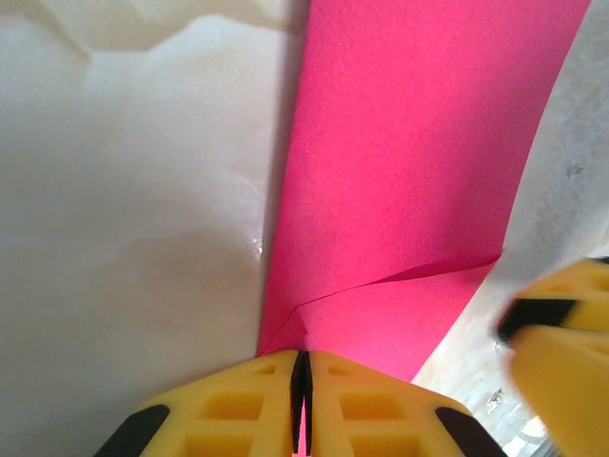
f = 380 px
Question: which way to nudge the arm for the pink paper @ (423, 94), left or right
Answer: Right

Question: Would the jaws have to travel up or down in the wrist-cam image to be aimed directly at the pink paper?
Answer: Up

Question: How far is the pink paper from me, looking through this camera? Roughly is fine.
Answer: 9 centimeters

